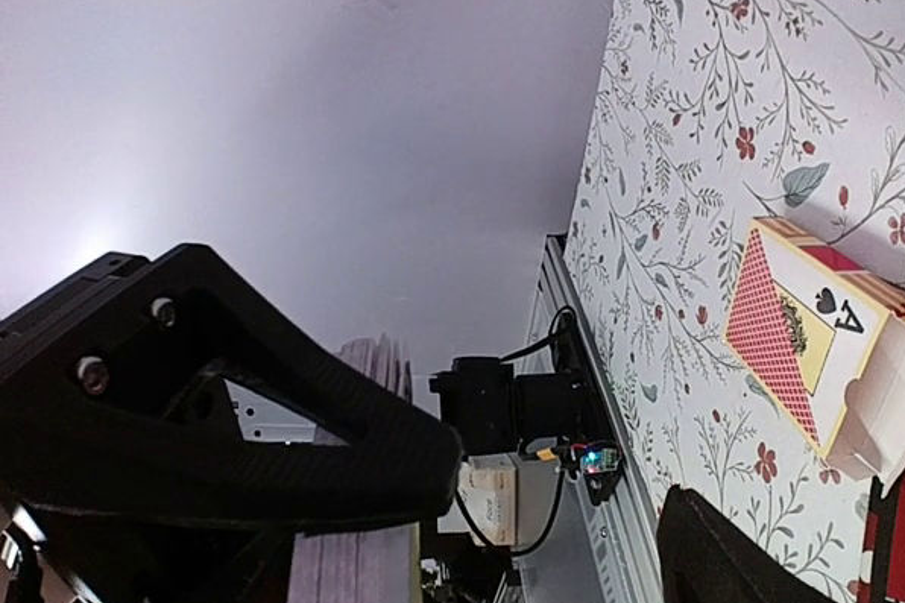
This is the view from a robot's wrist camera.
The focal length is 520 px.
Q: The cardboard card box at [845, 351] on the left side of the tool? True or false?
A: False
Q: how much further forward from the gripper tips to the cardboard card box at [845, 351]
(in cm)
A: 5.7
